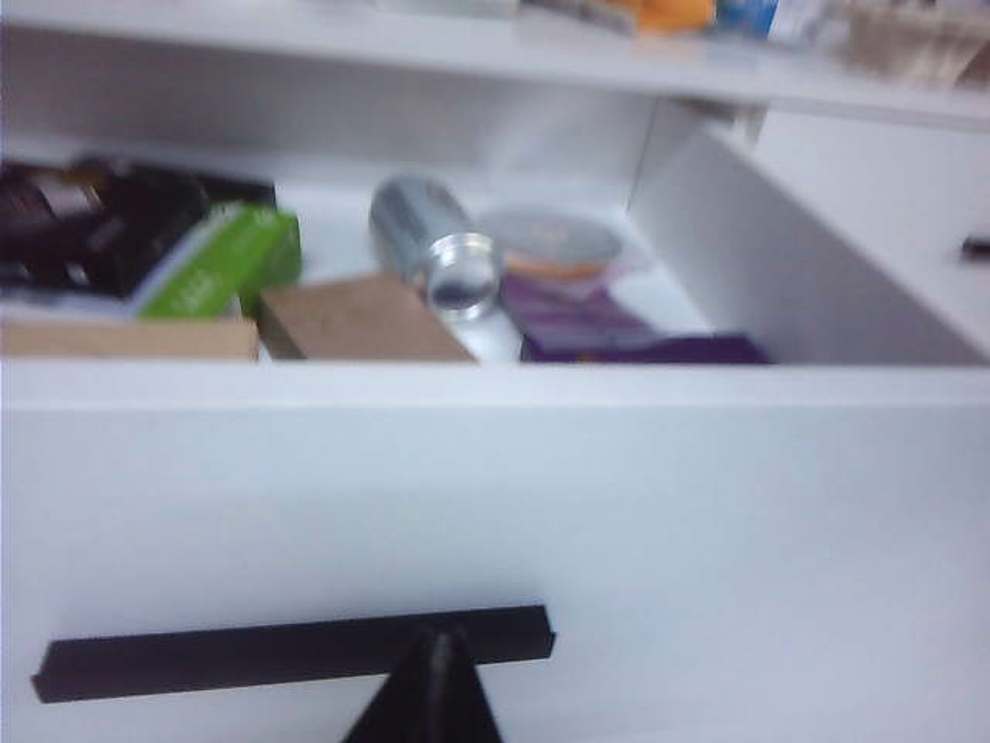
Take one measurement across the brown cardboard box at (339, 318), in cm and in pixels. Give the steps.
Real size ~ 9.7 cm
Edges: (260, 318), (436, 318)
Apparent size = 436 - 260 = 176 px
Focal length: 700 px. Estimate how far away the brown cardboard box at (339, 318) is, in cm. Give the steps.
Depth = focal length * real size / apparent size = 700 * 9.7 / 176 = 38.6 cm
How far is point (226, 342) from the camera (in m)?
0.290
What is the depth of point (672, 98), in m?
0.550
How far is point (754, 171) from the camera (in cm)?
47.1
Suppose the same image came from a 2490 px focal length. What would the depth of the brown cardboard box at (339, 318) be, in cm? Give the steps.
Depth = focal length * real size / apparent size = 2490 * 9.7 / 176 = 137.2 cm
